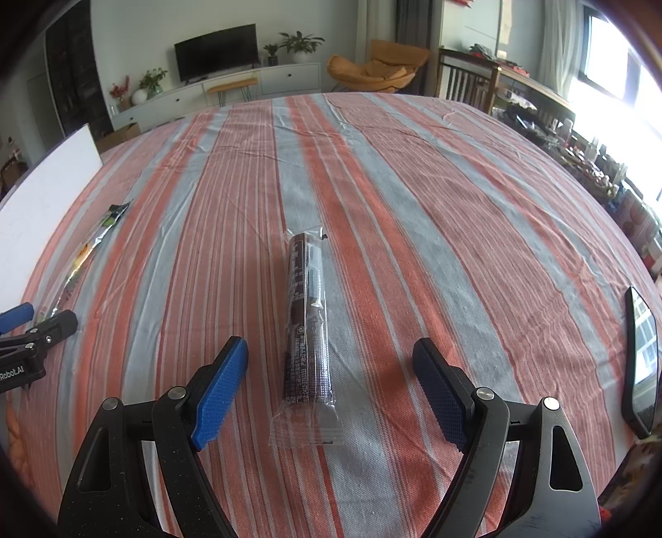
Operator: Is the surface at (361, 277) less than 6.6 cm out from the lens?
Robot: No.
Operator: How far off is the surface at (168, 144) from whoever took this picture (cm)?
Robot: 31.6
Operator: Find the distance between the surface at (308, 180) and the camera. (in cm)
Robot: 21.6
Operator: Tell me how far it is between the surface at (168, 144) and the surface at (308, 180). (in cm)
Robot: 29.0
